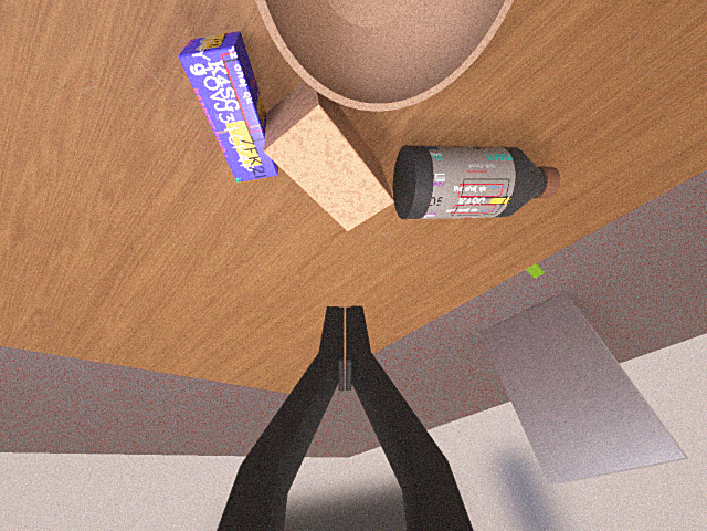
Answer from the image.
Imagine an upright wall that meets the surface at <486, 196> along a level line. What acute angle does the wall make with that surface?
77 degrees
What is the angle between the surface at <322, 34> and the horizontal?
48 degrees
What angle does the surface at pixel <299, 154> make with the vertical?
90 degrees
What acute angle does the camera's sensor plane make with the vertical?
40 degrees
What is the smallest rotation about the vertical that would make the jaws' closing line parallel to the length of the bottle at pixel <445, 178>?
4 degrees
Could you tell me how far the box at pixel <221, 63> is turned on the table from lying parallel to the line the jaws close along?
83 degrees
